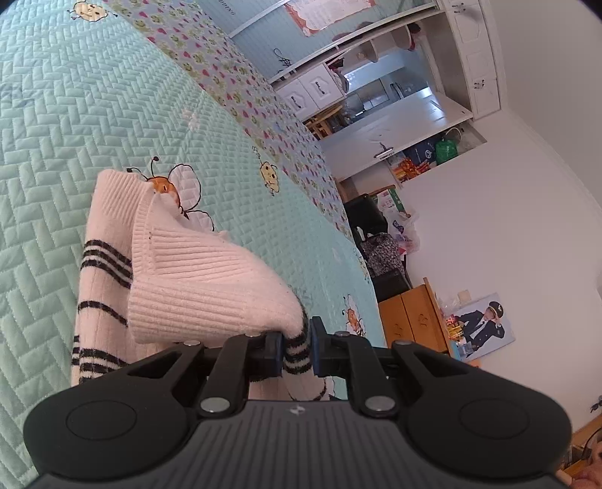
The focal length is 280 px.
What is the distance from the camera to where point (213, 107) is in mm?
524

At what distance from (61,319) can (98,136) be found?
20.7cm

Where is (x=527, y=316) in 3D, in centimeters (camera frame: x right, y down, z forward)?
(154.9, 42.6, 136.5)

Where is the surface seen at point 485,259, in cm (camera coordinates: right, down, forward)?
(138.0, 4.8, 171.6)

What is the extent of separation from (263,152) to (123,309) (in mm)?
586

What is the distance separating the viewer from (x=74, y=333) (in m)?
0.148

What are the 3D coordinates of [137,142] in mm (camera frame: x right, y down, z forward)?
(-201, -139, 292)

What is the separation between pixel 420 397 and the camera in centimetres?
6.0

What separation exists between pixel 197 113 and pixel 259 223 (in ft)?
0.806

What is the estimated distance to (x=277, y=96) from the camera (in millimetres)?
1160

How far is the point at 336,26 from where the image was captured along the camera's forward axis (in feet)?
5.031

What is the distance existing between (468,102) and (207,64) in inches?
102.94

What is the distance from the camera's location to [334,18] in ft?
4.843

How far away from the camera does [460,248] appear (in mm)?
1867

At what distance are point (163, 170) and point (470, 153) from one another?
269.0 cm

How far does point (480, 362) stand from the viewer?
1.441 metres

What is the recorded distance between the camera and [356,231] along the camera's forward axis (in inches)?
74.25

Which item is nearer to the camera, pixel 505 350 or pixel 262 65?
pixel 505 350

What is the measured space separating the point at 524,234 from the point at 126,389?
2.327 meters

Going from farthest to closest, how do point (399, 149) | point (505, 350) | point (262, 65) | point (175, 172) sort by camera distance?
point (399, 149) → point (262, 65) → point (505, 350) → point (175, 172)

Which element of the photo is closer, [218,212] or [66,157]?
[66,157]

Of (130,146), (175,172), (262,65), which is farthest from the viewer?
(262,65)

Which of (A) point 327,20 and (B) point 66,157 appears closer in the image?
(B) point 66,157
